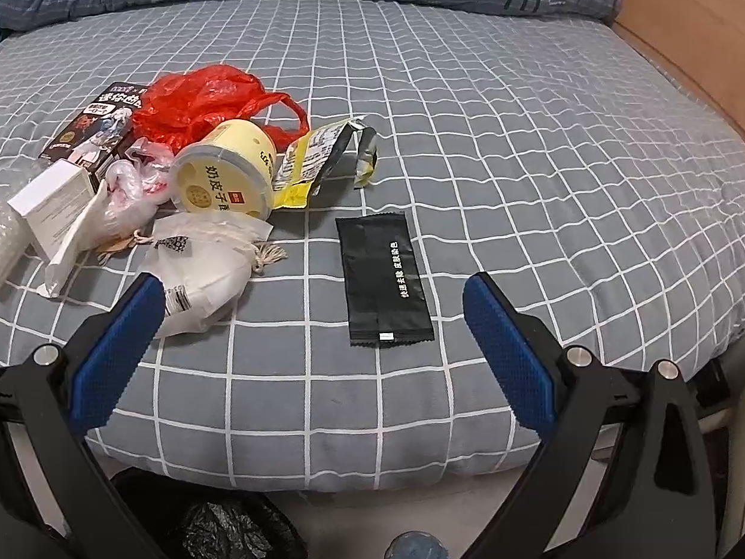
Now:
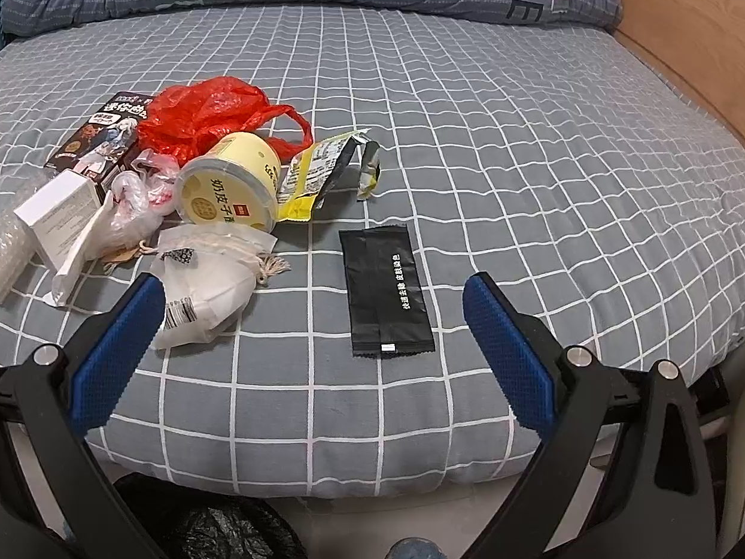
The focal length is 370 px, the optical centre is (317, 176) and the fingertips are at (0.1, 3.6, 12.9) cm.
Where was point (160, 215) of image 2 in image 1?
[154, 204]
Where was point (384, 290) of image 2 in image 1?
[382, 278]
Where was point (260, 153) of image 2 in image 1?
[255, 139]
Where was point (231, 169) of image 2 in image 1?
[226, 155]
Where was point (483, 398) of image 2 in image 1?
[484, 388]
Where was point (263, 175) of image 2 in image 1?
[259, 162]
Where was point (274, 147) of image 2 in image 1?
[270, 134]
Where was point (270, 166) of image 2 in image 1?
[265, 153]
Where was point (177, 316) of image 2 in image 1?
[171, 305]
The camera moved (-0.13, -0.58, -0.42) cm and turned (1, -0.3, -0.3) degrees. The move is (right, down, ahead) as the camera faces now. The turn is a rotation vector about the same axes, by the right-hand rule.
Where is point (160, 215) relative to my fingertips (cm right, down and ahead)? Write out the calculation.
In image 1: (154, 204)
Lens distortion: small
Corrected for the turn = (154, 204) rotated by (-1, 0.3, 0.3) degrees = (156, 210)
Shift in y = 210 − 215 = -5 px, too small to triangulate
Depth ≈ 29.3 cm
Right of the camera ≈ -13.4 cm
Down from the camera ≈ 3.4 cm
From the fingertips = (right, down, depth) − fingertips = (-13.4, 3.4, 29.3) − (0.1, 3.6, 12.9) = (-13.5, -0.2, 16.4) cm
Is that point where the fingertips would close? no
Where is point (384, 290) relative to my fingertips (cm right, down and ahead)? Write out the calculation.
In image 1: (382, 278)
Lens distortion: small
Corrected for the turn = (382, 278) rotated by (-1, 0.3, 0.3) degrees = (384, 285)
Shift in y = 285 − 290 = -5 px, too small to triangulate
Depth ≈ 26.6 cm
Right of the camera ≈ 5.0 cm
Down from the camera ≈ 8.6 cm
From the fingertips = (right, down, depth) − fingertips = (5.0, 8.6, 26.6) − (0.1, 3.6, 12.9) = (4.9, 5.0, 13.7) cm
Is that point where the fingertips would close? no
